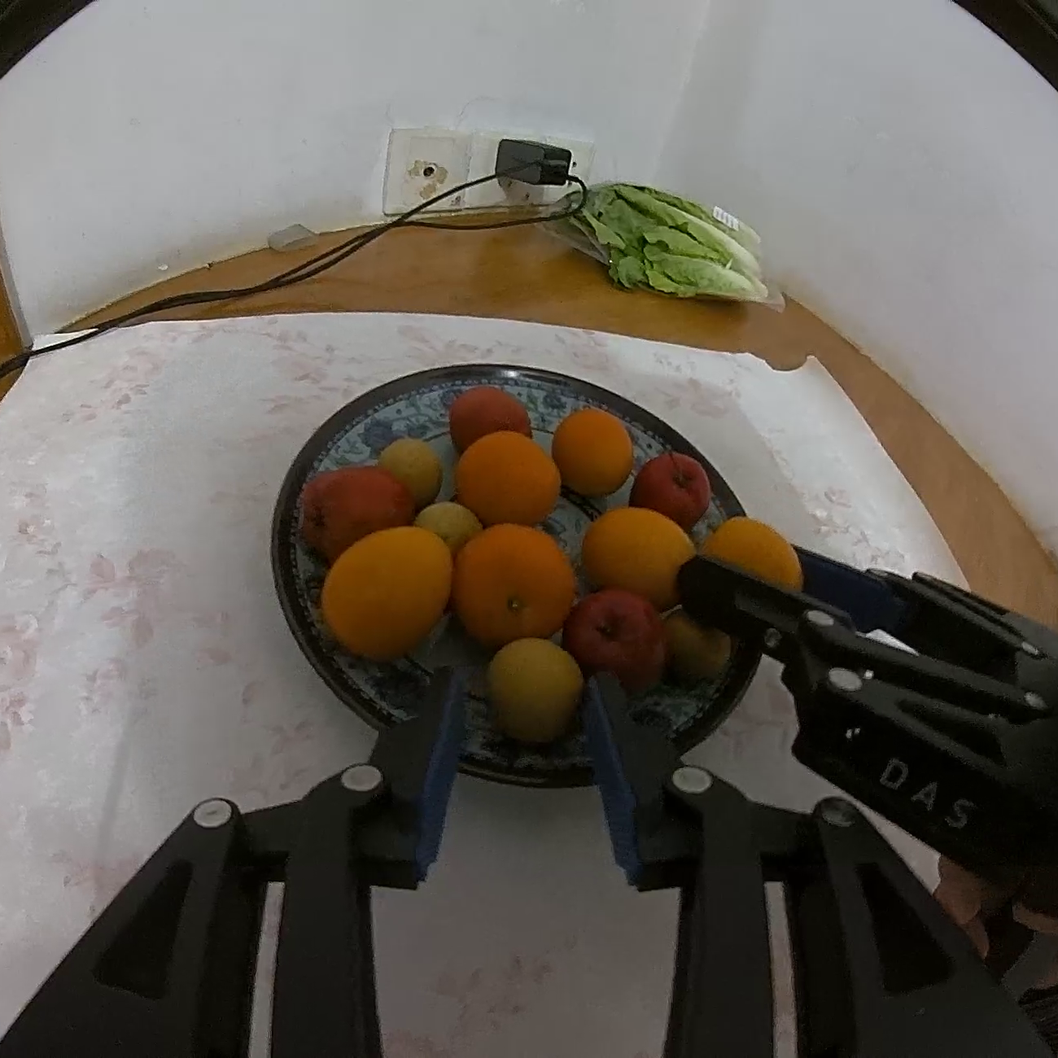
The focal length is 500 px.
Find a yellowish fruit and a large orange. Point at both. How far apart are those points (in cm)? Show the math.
Yellowish fruit: pixel (534, 677), depth ≈ 11.8 cm
Large orange: pixel (516, 585), depth ≈ 12.9 cm
Gap in the image plane ≈ 2.2 cm
Depth gap = 12.9 - 11.8 = 1.1 cm
Straight-line distance = sqrt(gap in the image plane^2 + depth gap^2) = sqrt(2.2^2 + 1.1^2) = 2.5 cm
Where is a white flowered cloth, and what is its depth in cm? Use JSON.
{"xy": [100, 666], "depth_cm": 11.7}
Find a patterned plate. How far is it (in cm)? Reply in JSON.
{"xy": [412, 405], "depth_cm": 19.6}
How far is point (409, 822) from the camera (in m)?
0.072
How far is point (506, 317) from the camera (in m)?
0.293
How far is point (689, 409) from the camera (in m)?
0.261
